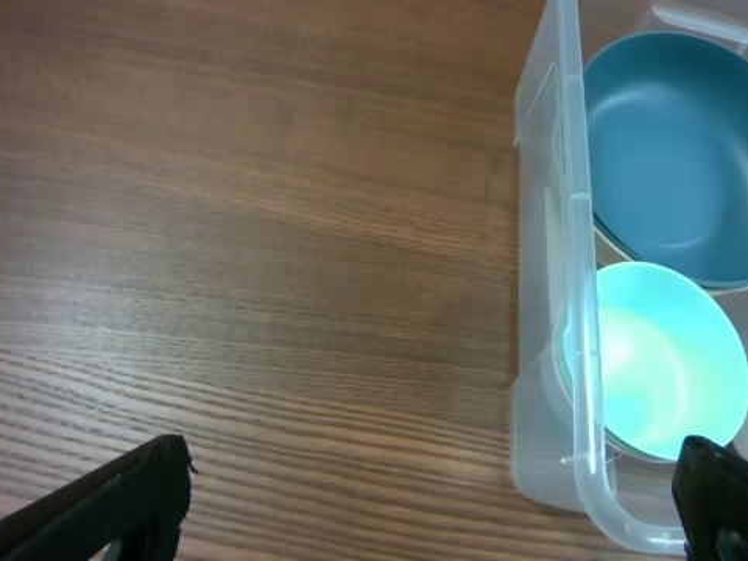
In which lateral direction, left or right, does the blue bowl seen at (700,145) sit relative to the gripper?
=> right
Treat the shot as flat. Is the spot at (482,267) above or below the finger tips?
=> above
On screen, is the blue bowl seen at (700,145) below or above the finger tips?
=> above
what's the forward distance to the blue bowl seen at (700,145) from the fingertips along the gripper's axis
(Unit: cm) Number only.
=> 35.3
